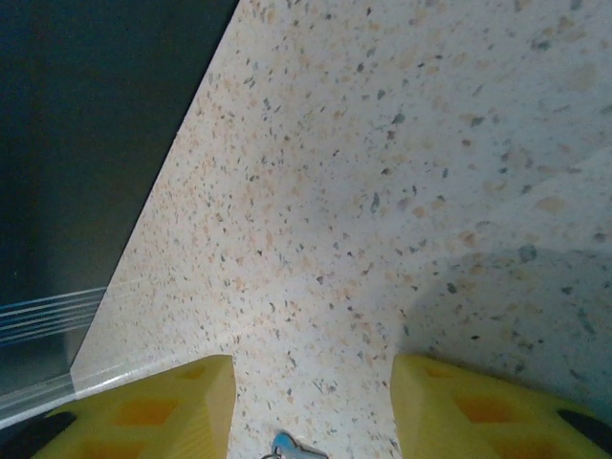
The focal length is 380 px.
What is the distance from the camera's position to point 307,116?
10.9 cm

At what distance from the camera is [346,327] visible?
0.110 m

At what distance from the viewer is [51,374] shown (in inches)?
21.89

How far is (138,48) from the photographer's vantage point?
12.9 cm

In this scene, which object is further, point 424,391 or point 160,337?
point 160,337

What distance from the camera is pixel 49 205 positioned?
0.621ft

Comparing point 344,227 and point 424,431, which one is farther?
point 344,227

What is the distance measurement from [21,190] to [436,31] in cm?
18.7

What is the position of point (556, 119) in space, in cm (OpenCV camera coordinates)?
(4.3, -2.0, 6.4)

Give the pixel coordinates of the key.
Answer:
(287, 446)

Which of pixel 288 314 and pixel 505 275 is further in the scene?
pixel 288 314

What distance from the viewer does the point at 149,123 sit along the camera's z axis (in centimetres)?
16.4

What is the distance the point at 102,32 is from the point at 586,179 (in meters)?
0.138

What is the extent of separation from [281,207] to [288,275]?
23 millimetres

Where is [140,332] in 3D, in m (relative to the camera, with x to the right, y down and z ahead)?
(-0.119, 0.071, 0.266)

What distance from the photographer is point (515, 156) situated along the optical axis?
7.0cm

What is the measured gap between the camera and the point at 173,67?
142 millimetres

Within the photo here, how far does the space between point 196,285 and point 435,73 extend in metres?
0.145
